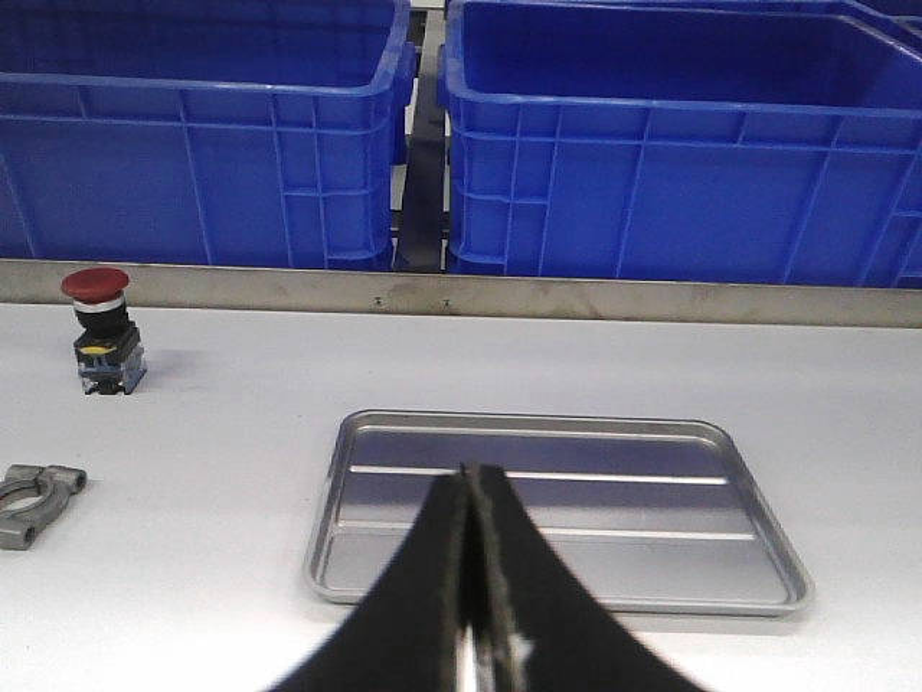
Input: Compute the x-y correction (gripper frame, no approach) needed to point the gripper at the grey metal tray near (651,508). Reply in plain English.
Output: In the gripper frame, pointing the fingers straight at the grey metal tray near (651,508) calls for a shift of 10.1 centimeters to the right and 15.6 centimeters down.
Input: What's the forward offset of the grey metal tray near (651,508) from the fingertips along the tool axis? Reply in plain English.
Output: In the gripper's forward direction, the gap from the tips to the grey metal tray measures 23.2 centimeters.
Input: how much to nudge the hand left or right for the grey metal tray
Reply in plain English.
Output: The left/right displacement of the grey metal tray relative to the tool tip is 10.1 centimeters to the right.
